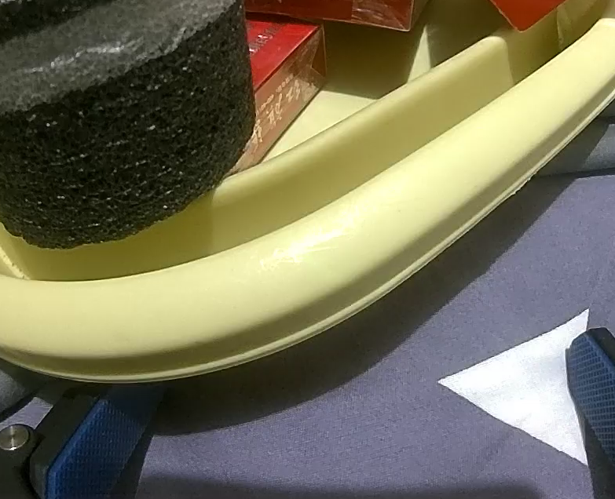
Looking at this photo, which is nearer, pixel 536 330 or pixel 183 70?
pixel 183 70

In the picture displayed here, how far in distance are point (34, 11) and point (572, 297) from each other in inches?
5.74

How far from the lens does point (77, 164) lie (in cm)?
8.3

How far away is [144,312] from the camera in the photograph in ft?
0.26

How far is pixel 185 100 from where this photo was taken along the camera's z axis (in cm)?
8.6

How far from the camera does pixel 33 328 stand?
0.256 ft

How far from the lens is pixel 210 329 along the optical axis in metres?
0.08

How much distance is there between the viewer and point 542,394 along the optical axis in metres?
0.12

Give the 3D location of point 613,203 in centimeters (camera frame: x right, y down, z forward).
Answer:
(10.2, -1.3, 14.3)

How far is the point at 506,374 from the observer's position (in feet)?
0.39

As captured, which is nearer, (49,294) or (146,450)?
(49,294)

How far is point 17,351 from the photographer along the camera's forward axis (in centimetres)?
7.8

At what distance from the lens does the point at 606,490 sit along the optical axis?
0.10m

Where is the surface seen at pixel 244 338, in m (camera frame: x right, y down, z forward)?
(-0.010, 0.015, 0.080)

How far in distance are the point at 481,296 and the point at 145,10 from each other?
10.9 cm

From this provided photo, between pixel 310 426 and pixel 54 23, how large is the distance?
0.333ft

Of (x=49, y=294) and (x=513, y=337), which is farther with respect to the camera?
(x=513, y=337)

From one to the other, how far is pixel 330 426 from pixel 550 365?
0.06 m

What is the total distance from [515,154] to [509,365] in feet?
0.19

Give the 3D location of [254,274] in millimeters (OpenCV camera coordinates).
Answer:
(-9, 4, 80)

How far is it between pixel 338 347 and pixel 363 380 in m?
0.01
